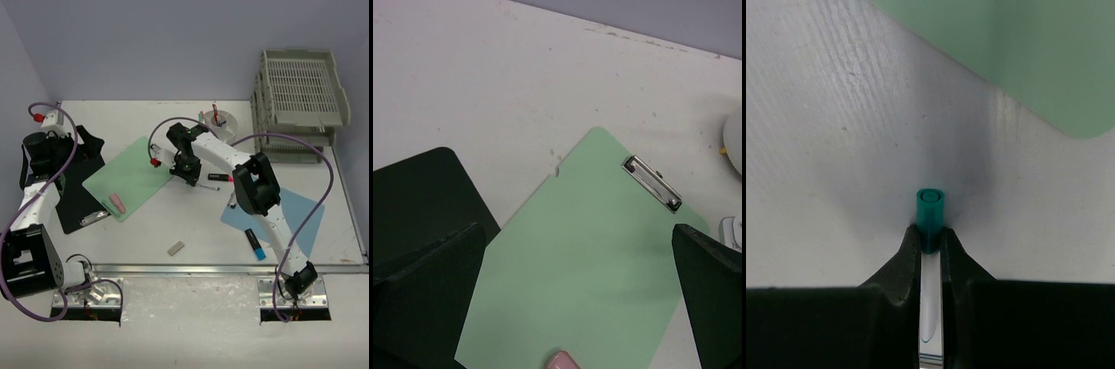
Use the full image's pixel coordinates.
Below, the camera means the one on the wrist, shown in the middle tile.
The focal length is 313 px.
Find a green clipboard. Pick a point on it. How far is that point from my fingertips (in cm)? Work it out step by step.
Where the fingertips would meet: pixel (577, 230), depth: about 14.9 cm
Green clipboard: pixel (595, 264), depth: about 35.5 cm
Ahead = object depth - fingertip depth = 35.5 - 14.9 = 20.6 cm
Right of the fingertips: about 1.3 cm
Down from the fingertips: about 6.2 cm
Straight-line distance = sqrt(ahead^2 + right^2 + down^2) = sqrt(20.6^2 + 1.3^2 + 6.2^2) = 21.6 cm
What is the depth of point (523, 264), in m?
0.322
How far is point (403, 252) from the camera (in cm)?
28.4
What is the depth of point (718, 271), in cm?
9.7
